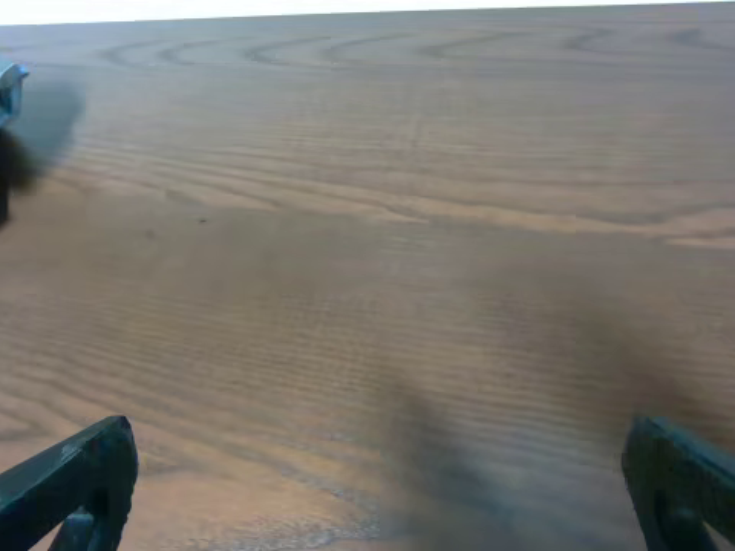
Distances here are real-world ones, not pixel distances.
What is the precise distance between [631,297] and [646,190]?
0.092 m

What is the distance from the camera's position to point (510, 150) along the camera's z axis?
0.360 metres

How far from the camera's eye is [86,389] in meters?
0.271

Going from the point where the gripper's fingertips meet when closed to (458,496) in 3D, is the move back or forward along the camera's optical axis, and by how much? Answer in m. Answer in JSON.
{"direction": "forward", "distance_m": 0.112}

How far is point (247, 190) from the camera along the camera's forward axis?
1.215 ft

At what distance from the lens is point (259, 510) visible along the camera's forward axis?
0.215m

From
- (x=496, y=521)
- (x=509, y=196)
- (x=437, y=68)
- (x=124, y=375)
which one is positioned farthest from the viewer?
(x=437, y=68)

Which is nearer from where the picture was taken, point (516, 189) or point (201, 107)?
point (516, 189)

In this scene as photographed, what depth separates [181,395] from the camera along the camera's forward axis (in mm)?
259

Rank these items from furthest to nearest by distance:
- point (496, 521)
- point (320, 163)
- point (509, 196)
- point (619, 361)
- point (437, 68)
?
point (437, 68), point (320, 163), point (509, 196), point (619, 361), point (496, 521)

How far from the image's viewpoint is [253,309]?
0.958 feet

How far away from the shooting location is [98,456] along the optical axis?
0.277 feet

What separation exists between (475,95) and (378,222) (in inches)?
6.67

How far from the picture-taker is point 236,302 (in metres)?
0.298

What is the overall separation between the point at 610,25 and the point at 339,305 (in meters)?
0.401

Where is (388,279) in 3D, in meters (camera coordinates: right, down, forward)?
(0.012, 0.002, 0.293)

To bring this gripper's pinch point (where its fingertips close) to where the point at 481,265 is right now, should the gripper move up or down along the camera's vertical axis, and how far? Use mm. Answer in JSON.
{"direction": "up", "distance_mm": 40}

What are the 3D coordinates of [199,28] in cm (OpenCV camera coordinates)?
(-20.4, -30.2, 60.5)

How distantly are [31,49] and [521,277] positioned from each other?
2.282 feet

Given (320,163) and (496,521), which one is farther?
(320,163)

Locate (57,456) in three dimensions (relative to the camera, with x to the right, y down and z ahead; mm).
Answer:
(-47, 28, 76)

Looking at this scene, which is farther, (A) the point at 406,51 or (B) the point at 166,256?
(A) the point at 406,51

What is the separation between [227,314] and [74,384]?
8.9 centimetres

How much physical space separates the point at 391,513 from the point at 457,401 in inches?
2.31

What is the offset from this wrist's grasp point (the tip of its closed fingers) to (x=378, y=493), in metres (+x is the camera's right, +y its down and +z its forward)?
(0.004, 0.059, 0.118)

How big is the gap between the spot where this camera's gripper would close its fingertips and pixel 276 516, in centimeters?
14.2

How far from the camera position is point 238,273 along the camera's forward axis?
31.5cm
